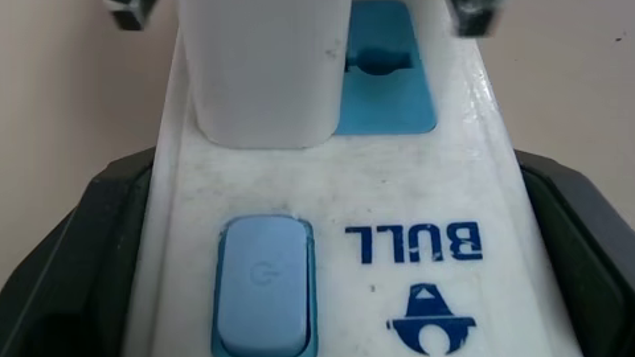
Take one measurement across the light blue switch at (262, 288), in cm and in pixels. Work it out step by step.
True span ≈ 1.2 cm
Opposite edges: (218, 288), (307, 288)
Span in pixels = 307 - 218 = 89 px
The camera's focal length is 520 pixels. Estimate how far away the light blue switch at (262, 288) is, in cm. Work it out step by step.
Depth = focal length · true span / span in pixels = 520 · 1.2 / 89 = 7.0 cm
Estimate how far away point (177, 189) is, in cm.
8.0
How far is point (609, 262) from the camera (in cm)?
6.4
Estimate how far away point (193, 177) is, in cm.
8.1
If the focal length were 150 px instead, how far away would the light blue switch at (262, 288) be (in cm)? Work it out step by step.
Depth = focal length · true span / span in pixels = 150 · 1.2 / 89 = 2.0 cm
